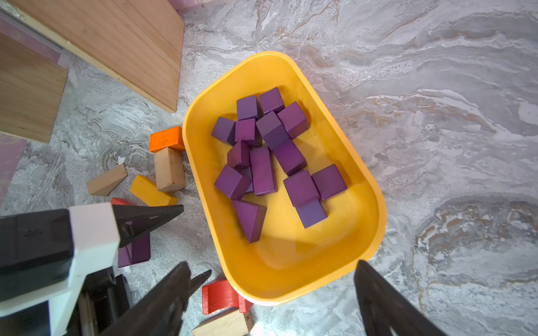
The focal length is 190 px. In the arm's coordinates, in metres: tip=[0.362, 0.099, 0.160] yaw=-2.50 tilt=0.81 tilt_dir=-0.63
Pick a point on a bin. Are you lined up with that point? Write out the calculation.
Bin: pixel (262, 169)
Spot straight below the gripper: (305, 246)
Error right in the image ≈ -0.049 m
Error up in the image ≈ 0.089 m
Image right, in the arm's axes = (cos(yaw), sin(yaw)) = (cos(-2.50), sin(-2.50)) = (-0.801, -0.598)
Image up, in the arm's axes = (-sin(yaw), cos(yaw)) = (0.598, -0.801)
Move = error right · image right + error up · image up = -0.049 · (-0.801, -0.598) + 0.089 · (0.598, -0.801) = (0.092, -0.042) m
Goal = tip + move = (0.362, 0.099) + (0.092, -0.042) = (0.454, 0.057) m
Length of the move = √(0.092² + (-0.042)²) = 0.101 m
Lined up (within 0.02 m)? 0.101 ≥ 0.02, so no
